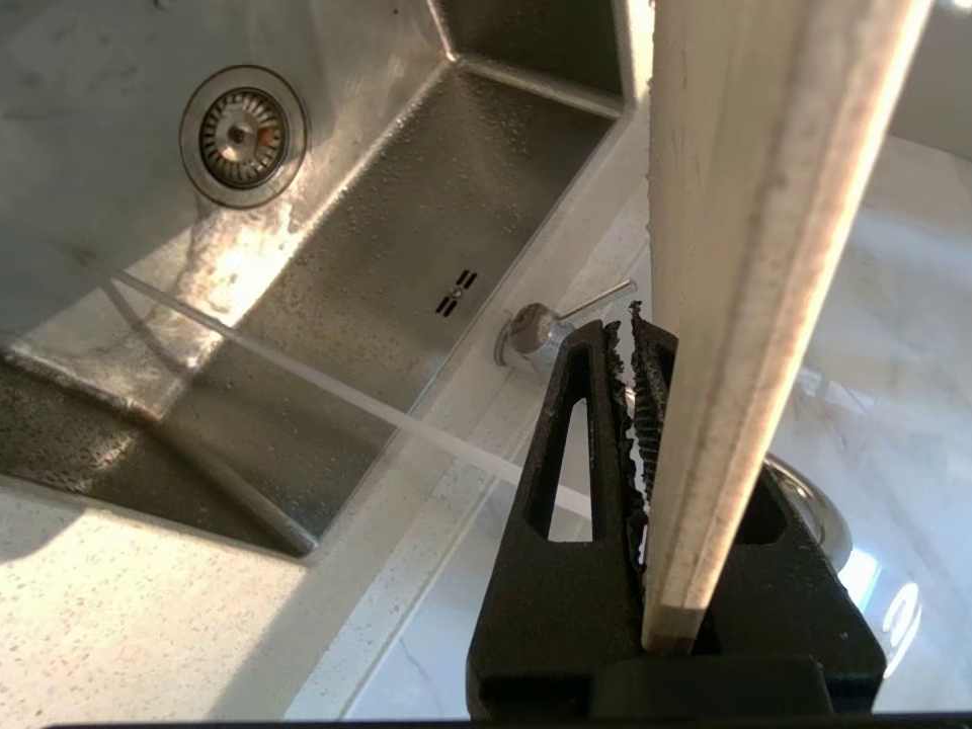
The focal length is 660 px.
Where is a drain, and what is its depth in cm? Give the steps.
Position in the image: (244, 114)
Opposite edges: (243, 66), (243, 207)
Size in the image = 207 - 66 = 141 px
Actual size ~ 11.2 cm
Depth = focal length * actual size / size in the image = 660 * 11.2 / 141 = 52.4 cm
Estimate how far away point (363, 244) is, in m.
0.615
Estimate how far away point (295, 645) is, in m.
0.512
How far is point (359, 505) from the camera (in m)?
0.524
